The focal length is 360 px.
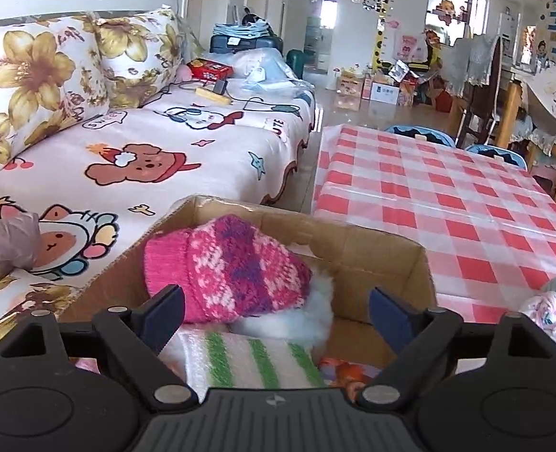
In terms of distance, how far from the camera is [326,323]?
0.246 metres

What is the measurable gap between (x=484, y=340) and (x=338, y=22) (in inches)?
165.12

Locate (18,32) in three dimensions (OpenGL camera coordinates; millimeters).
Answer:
(-634, 459, -595)

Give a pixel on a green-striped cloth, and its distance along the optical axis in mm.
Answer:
(250,361), 197 mm

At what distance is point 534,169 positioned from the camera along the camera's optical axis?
6.052 ft

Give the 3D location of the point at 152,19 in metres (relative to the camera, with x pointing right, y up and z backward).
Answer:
(-0.483, 0.779, -1.134)

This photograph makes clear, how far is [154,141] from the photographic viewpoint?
0.932 meters

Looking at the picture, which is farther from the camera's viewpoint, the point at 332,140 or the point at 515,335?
the point at 332,140

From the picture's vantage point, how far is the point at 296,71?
70.50 inches

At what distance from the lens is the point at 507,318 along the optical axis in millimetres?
83

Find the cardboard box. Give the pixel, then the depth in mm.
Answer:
(375, 251), 283 mm

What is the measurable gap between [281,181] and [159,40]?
71.9 centimetres

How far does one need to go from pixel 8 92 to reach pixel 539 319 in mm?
1017

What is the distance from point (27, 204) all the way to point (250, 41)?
4.850 feet

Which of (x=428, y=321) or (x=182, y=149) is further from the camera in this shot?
(x=182, y=149)

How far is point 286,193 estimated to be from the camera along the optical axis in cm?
120.2

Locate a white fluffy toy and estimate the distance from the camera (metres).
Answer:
(294, 318), 0.237 metres

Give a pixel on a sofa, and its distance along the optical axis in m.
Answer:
(145, 160), 0.820 m

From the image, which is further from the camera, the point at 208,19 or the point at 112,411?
the point at 208,19

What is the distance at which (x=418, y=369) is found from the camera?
0.226 ft

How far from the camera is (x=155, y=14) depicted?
1165mm
